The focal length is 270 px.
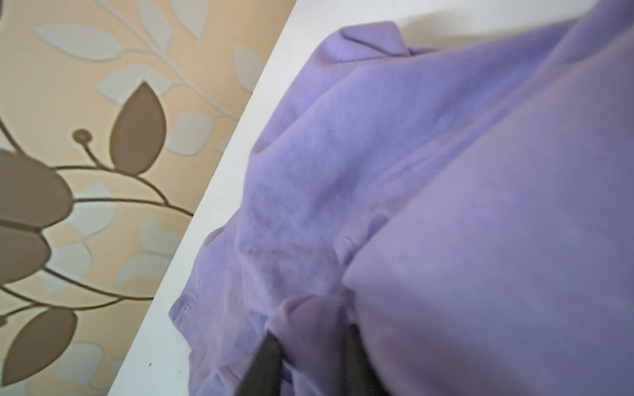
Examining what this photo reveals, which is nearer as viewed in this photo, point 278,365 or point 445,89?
point 278,365

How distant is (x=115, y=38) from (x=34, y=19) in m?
0.067

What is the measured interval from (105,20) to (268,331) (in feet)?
1.245

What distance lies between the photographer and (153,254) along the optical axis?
42.2 cm

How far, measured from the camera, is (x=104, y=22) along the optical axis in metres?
0.296

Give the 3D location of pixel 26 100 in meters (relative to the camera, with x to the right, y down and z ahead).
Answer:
(-0.312, -0.098, 0.284)

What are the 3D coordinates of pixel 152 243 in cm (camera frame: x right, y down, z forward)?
(-25.0, 6.5, 41.5)

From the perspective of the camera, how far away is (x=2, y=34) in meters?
0.259

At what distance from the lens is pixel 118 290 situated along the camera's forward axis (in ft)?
1.349

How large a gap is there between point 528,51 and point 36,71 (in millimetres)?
425

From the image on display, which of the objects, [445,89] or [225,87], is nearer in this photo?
[445,89]

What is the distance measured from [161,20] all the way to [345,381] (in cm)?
40.5

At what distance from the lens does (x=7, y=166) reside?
0.964 feet

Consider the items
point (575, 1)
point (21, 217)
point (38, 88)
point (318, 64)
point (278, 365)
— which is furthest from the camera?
point (21, 217)

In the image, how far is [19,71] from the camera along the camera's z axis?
0.273m

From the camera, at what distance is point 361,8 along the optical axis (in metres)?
0.224

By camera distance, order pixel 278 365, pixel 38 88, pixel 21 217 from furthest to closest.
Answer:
pixel 21 217, pixel 38 88, pixel 278 365

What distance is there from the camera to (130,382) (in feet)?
1.039

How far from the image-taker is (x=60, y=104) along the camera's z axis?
0.300 metres

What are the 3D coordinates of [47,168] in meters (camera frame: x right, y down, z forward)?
(-0.316, -0.033, 0.313)

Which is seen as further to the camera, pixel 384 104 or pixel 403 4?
pixel 403 4

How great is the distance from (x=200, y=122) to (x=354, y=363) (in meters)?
0.392

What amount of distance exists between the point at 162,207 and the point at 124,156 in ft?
0.277
